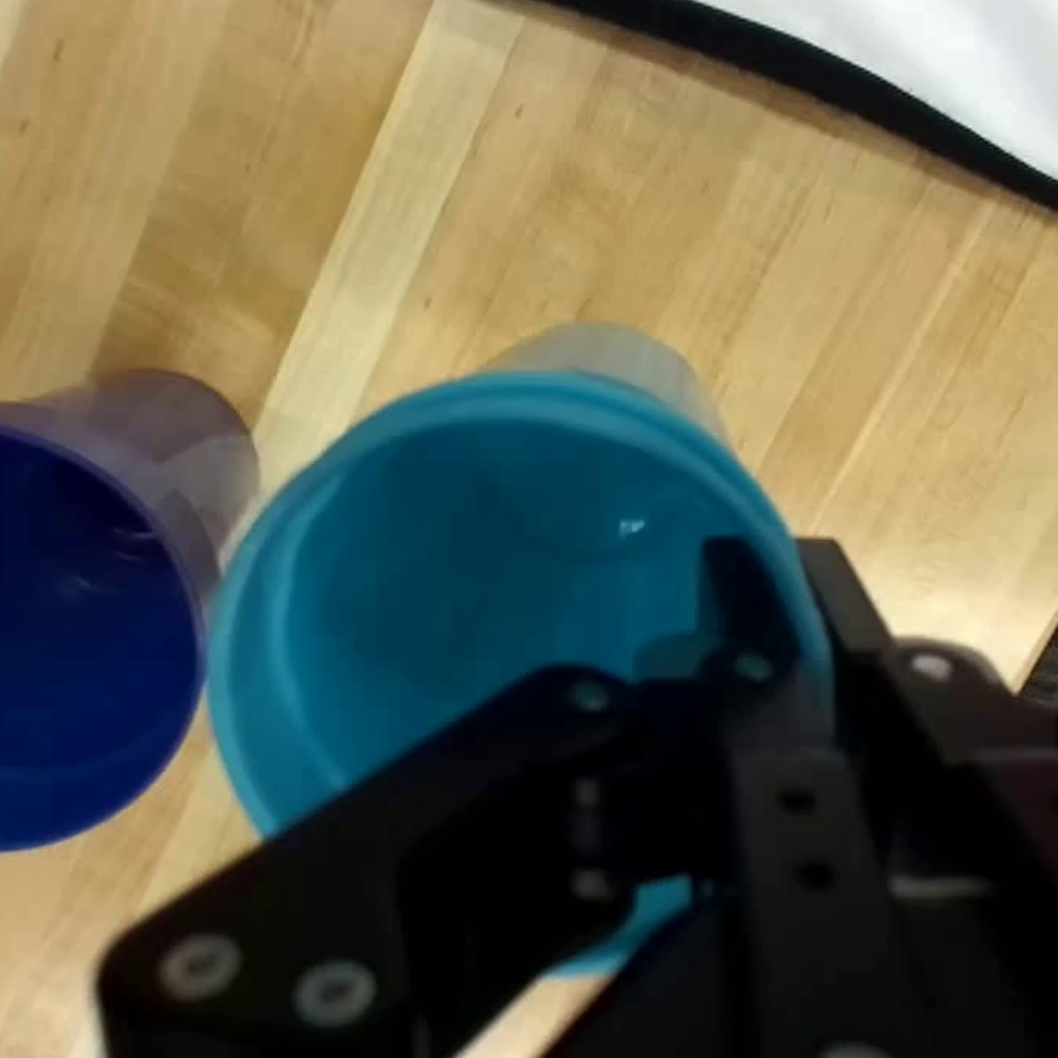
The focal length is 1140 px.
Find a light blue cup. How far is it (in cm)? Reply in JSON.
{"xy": [427, 562], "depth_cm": 20.2}
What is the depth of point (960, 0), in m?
0.35
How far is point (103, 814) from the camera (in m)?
0.23
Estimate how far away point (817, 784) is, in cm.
9.8
